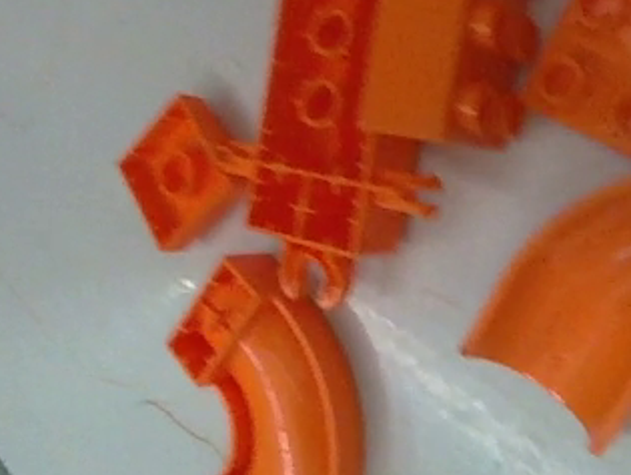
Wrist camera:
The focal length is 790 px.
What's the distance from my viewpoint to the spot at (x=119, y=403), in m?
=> 0.247 m
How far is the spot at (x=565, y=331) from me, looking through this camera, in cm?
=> 15.7 cm
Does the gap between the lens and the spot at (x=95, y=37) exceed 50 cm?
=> No
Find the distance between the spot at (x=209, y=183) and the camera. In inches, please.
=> 8.3 in
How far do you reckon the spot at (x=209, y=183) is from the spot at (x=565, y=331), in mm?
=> 100 mm
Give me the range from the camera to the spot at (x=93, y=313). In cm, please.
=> 25.3 cm
